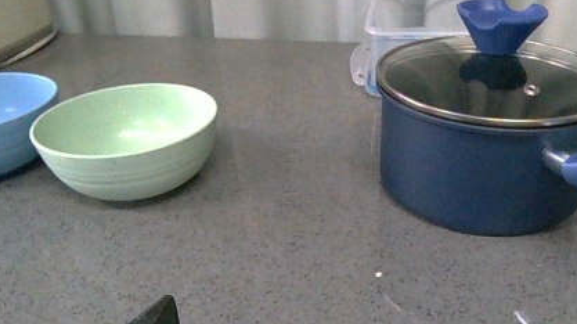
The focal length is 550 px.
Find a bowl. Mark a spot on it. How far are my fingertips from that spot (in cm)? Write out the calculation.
Where the fingertips would meet: pixel (392, 312), depth ~ 10.0 cm
Bowl: pixel (114, 161), depth ~ 36.1 cm
Forward = object depth - fingertip depth = 36.1 - 10.0 = 26.1 cm
Right of the fingertips ~ -16.2 cm
Down from the fingertips ~ -4.0 cm
Distance = sqrt(forward**2 + right**2 + down**2) = sqrt(26.1**2 + (-16.2)**2 + (-4.0)**2) = 31.0 cm
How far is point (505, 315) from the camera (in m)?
0.313
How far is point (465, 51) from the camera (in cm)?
42.6
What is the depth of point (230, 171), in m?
0.453
